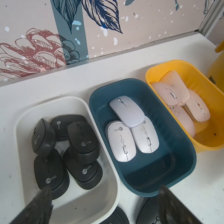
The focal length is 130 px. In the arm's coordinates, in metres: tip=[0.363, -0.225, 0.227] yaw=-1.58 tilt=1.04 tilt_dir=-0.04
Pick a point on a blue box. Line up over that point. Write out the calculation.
Blue box: pixel (151, 174)
Where the gripper would land: (99, 202)
Error right in the image ~ 0.116 m
Error up in the image ~ 0.049 m
Image right, in the arm's axes = (cos(yaw), sin(yaw)) = (cos(-1.58), sin(-1.58)) = (-0.009, -1.000)
Image up, in the arm's axes = (-sin(yaw), cos(yaw)) = (1.000, -0.009)
Move = error right * image right + error up * image up = 0.116 * (-0.009, -1.000) + 0.049 * (1.000, -0.009) = (0.048, -0.116) m
Goal = tip + move = (0.363, -0.225) + (0.048, -0.116) = (0.411, -0.341) m
Distance to move = sqrt(0.048**2 + (-0.116)**2) = 0.126 m
Lined up before the move (within 0.02 m)? 0.126 >= 0.02, so no
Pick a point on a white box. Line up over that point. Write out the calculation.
White box: pixel (18, 127)
Where the gripper would land: (99, 202)
Error right in the image ~ -0.176 m
Error up in the image ~ 0.126 m
Image right, in the arm's axes = (cos(yaw), sin(yaw)) = (cos(-1.58), sin(-1.58)) = (-0.009, -1.000)
Image up, in the arm's axes = (-sin(yaw), cos(yaw)) = (1.000, -0.009)
Move = error right * image right + error up * image up = -0.176 * (-0.009, -1.000) + 0.126 * (1.000, -0.009) = (0.128, 0.175) m
Goal = tip + move = (0.363, -0.225) + (0.128, 0.175) = (0.491, -0.050) m
Distance to move = sqrt(0.128**2 + 0.175**2) = 0.217 m
Lined up before the move (within 0.02 m)? 0.217 >= 0.02, so no
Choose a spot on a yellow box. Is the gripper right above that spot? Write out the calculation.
Yellow box: pixel (223, 133)
Where the gripper would land: (99, 202)
Error right in the image ~ 0.321 m
Error up in the image ~ 0.141 m
Image right, in the arm's axes = (cos(yaw), sin(yaw)) = (cos(-1.58), sin(-1.58)) = (-0.009, -1.000)
Image up, in the arm's axes = (-sin(yaw), cos(yaw)) = (1.000, -0.009)
Move = error right * image right + error up * image up = 0.321 * (-0.009, -1.000) + 0.141 * (1.000, -0.009) = (0.138, -0.322) m
Goal = tip + move = (0.363, -0.225) + (0.138, -0.322) = (0.501, -0.547) m
Distance to move = sqrt(0.138**2 + (-0.322)**2) = 0.350 m
Lined up (within 0.02 m)? 0.350 >= 0.02, so no
